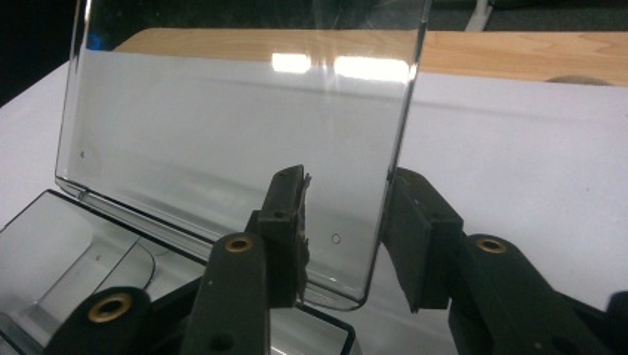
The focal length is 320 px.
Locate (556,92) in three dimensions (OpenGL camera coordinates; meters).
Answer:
(0.148, 0.052, -0.195)

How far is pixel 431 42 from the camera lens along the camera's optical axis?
0.294m

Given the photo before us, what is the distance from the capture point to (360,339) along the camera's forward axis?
133mm

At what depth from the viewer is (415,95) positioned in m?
0.222

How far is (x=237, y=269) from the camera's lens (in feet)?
0.204

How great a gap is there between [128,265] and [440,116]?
208 mm

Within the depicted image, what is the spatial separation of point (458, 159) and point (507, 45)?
0.156 m

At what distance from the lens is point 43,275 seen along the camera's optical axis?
7.62 inches

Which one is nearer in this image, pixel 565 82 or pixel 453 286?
pixel 453 286

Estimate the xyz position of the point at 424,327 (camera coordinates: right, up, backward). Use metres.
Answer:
(0.045, -0.061, -0.130)

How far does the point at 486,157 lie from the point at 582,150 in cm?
4.6

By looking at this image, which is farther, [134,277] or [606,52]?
[606,52]

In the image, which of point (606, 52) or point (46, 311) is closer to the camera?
point (46, 311)

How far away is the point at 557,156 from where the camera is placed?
0.547 feet

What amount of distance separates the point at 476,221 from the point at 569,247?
0.037 metres

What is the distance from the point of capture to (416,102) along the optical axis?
217mm

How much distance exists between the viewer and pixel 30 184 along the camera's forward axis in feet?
0.853
